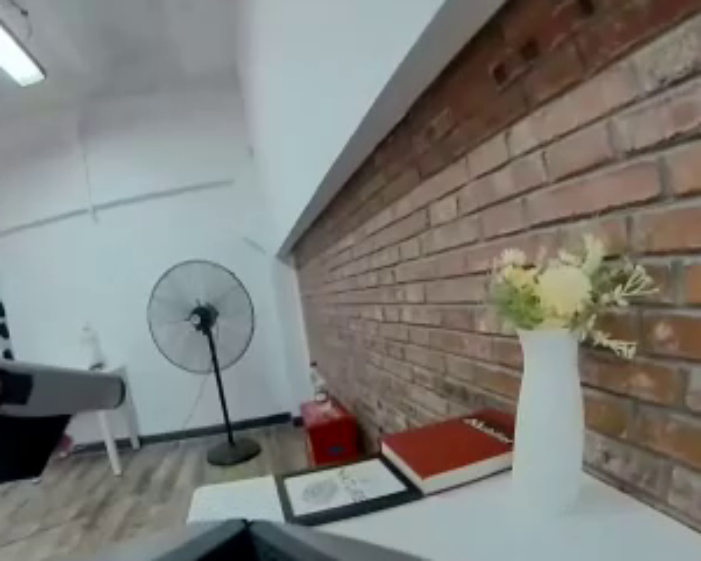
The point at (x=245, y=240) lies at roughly 271 cm from the camera.
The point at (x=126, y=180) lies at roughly 247 cm from the camera.
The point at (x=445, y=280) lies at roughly 83 cm from the camera.
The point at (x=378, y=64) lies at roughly 65 cm from the camera.
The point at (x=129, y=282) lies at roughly 242 cm from the camera.
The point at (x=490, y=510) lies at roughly 41 cm from the camera.
